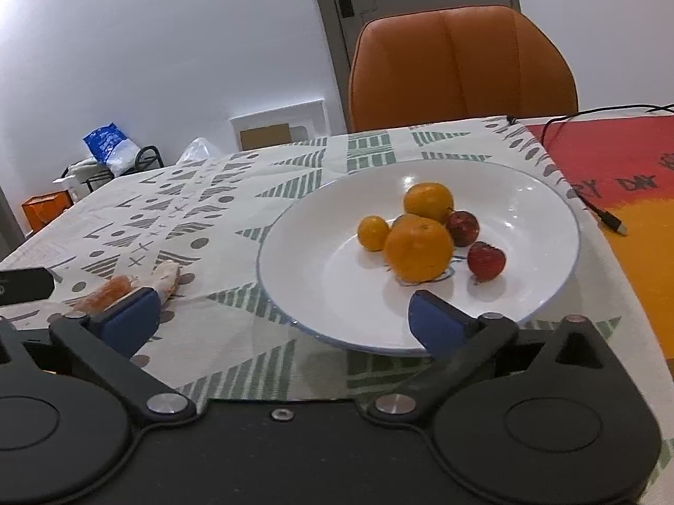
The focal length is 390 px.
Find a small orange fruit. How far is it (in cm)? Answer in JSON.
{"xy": [374, 229], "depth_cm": 27.1}
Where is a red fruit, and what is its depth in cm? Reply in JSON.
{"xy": [486, 262], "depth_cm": 20.8}
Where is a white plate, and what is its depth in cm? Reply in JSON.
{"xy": [339, 290], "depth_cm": 24.9}
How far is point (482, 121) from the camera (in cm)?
47.0
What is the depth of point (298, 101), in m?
1.757
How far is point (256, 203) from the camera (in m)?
0.409
